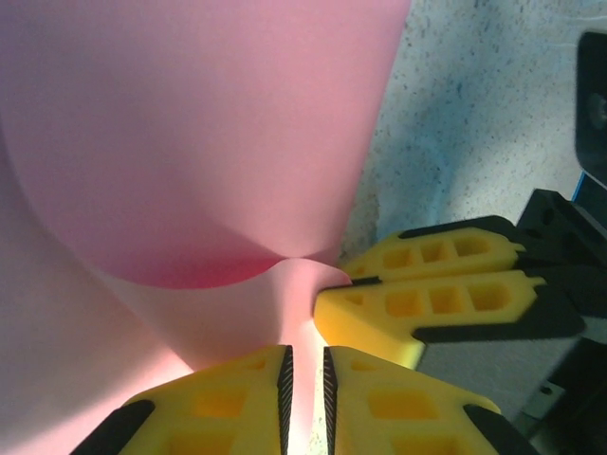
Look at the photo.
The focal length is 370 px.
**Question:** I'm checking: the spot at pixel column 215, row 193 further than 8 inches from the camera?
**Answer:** nope

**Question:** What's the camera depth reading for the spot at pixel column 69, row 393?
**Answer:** 3.1 inches

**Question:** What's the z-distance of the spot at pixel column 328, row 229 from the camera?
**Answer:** 4.9 inches

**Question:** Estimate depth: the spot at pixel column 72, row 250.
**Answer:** 2.8 inches

